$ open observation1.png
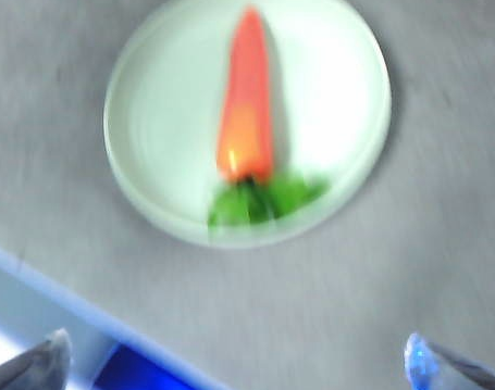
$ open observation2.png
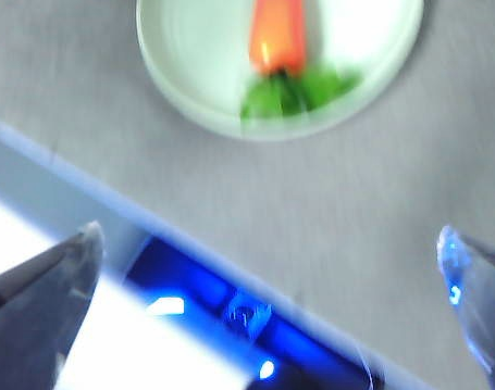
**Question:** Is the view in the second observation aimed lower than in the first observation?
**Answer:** yes

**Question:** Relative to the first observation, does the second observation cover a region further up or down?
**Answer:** down

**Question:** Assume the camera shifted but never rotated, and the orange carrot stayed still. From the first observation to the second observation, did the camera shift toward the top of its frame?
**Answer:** no

